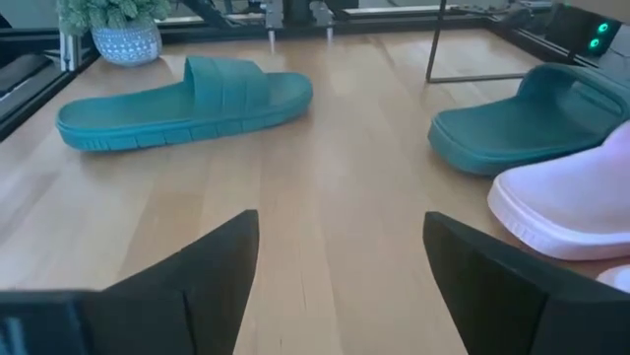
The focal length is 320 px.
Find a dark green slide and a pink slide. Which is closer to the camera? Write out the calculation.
Dark green slide: pixel (230, 100), depth ≈ 32.3 cm
Pink slide: pixel (558, 200), depth ≈ 22.5 cm
Comparison: 22.5 < 32.3
Closer: pink slide
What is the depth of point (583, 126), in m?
0.301
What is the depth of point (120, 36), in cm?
44.0
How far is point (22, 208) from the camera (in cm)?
26.5
